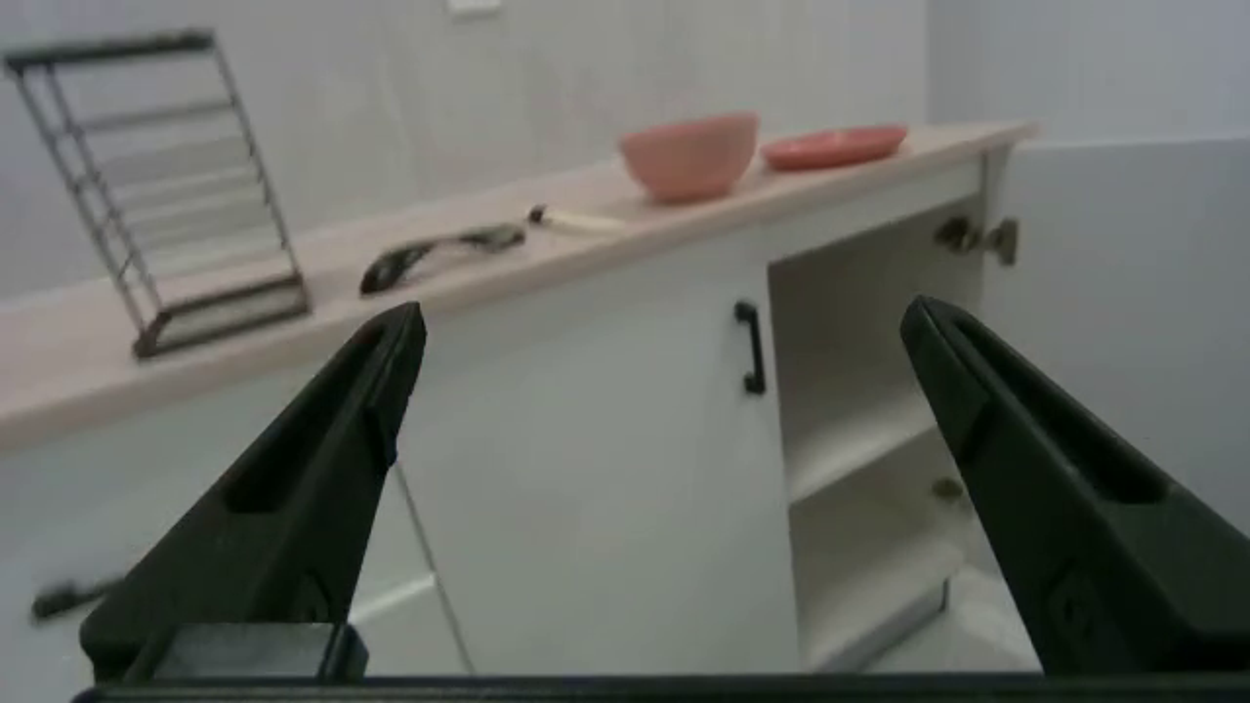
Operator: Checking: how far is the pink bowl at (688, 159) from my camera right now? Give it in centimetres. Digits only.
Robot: 62.2
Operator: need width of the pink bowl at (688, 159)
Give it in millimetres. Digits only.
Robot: 75
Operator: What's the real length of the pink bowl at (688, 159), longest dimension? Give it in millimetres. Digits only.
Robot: 126
